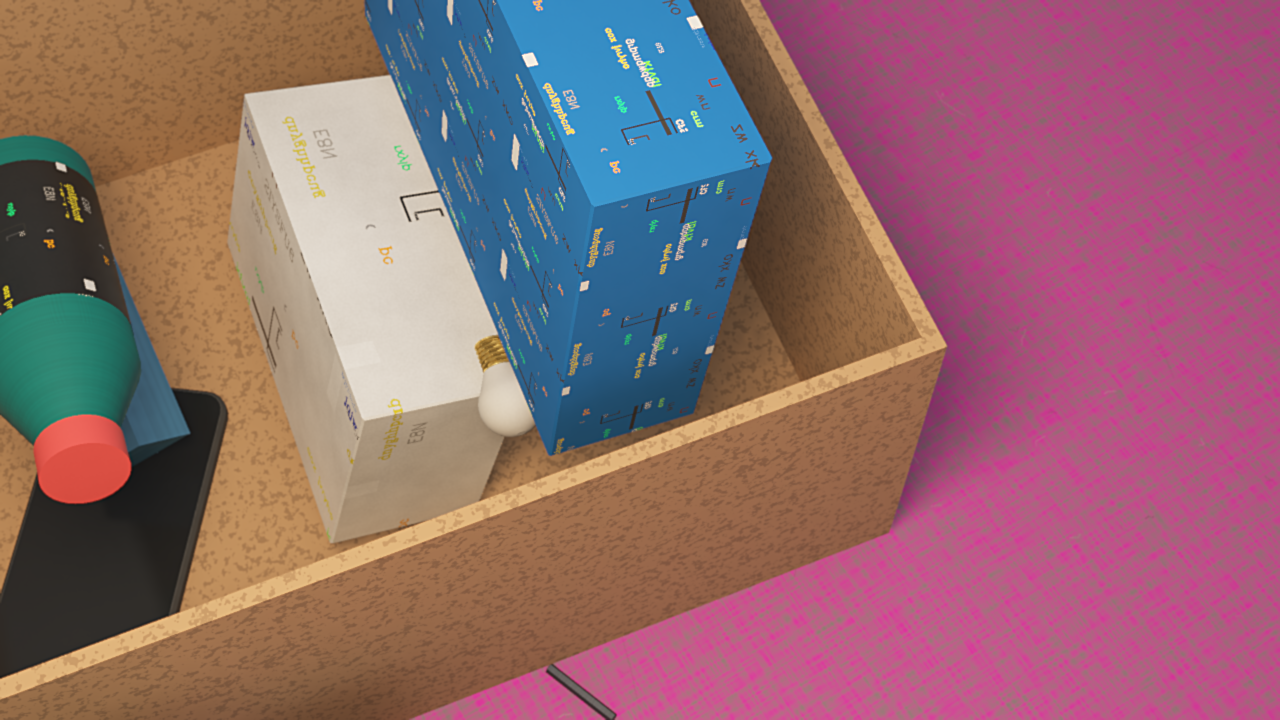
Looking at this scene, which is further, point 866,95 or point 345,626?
point 866,95

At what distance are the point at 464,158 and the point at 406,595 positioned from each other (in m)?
0.156

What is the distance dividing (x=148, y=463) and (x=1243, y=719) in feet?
1.516

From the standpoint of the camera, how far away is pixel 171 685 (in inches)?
22.78

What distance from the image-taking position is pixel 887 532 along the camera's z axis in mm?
736

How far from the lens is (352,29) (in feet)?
2.601

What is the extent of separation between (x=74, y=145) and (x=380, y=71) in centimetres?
14.3

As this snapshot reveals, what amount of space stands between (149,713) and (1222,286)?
49.5cm

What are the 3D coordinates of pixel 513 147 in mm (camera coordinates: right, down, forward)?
(-40, -68, 560)

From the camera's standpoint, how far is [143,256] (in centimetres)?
80.0

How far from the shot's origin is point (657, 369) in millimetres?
600

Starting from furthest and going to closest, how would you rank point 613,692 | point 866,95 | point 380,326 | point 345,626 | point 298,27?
point 866,95
point 298,27
point 613,692
point 380,326
point 345,626

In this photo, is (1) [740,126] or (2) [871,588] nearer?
(1) [740,126]

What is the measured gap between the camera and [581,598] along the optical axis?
2.166 ft

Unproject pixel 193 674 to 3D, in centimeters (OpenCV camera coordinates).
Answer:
(-14.7, 10.3, 57.8)

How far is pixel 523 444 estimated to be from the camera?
75.5 cm

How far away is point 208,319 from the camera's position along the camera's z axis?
0.785m
